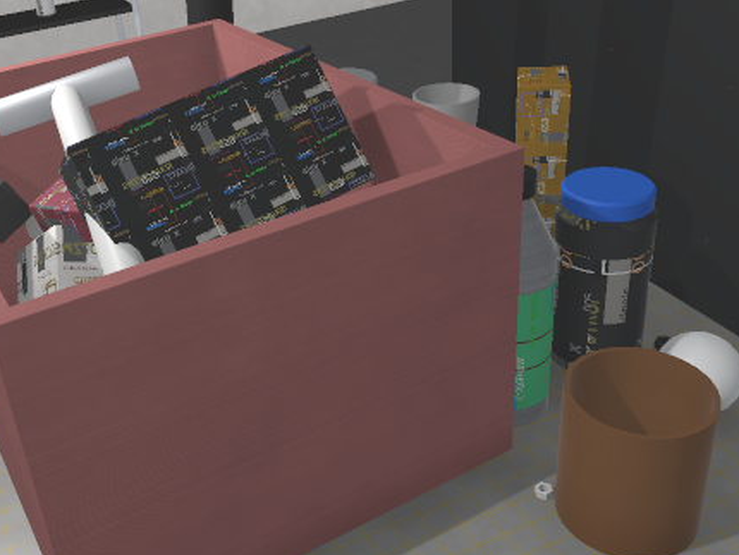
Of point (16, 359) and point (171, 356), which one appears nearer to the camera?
point (16, 359)

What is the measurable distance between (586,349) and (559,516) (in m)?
0.14

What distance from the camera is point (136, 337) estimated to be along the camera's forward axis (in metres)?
0.41

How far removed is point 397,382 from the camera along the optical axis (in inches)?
20.71

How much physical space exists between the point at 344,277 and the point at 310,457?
0.11 metres

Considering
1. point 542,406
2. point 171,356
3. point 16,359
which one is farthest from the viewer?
point 542,406

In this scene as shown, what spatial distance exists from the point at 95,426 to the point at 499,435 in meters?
0.29

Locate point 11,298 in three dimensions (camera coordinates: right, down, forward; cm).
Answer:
(-32.3, 1.9, 77.7)

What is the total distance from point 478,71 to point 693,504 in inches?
37.83

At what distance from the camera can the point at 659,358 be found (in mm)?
556

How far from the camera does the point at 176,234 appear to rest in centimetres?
51.9

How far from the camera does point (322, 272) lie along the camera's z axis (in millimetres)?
459

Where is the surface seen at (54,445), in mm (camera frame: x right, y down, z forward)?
(-148, 79, 410)

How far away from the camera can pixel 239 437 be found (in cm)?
47.4

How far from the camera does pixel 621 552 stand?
21.13 inches

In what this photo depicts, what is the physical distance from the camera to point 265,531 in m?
0.52
